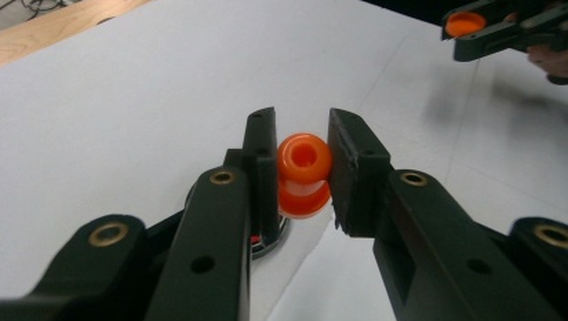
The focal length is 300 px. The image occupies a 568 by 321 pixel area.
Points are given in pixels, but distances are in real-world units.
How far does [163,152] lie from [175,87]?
79mm

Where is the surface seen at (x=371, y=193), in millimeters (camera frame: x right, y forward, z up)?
(24, 83, -9)

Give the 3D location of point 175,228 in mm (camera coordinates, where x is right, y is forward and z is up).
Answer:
(-27, 75, -17)

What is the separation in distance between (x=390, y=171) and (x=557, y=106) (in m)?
0.367

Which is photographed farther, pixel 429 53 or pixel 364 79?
pixel 429 53

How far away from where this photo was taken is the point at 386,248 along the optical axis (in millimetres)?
79

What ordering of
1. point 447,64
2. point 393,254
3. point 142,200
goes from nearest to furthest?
point 393,254
point 142,200
point 447,64

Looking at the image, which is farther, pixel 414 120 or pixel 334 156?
pixel 414 120

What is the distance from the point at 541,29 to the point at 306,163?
23.7cm

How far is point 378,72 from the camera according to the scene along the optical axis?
1.080 ft

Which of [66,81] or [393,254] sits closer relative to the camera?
[393,254]

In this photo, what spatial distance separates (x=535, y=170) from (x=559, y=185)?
20mm

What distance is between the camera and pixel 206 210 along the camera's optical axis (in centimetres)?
6.4

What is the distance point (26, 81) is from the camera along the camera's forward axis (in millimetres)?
260

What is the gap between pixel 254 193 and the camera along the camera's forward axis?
0.269 feet

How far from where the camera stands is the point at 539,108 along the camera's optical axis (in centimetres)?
32.1

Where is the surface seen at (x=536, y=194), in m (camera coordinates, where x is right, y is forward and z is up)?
(0.207, 0.245, -0.028)

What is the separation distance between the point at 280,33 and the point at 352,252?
27.2cm

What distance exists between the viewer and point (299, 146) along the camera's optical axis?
0.102 m

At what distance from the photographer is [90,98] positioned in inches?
10.08

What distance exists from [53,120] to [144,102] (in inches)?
2.74

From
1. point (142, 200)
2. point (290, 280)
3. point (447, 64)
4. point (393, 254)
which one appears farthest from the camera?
point (447, 64)

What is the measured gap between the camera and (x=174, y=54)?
1.011ft
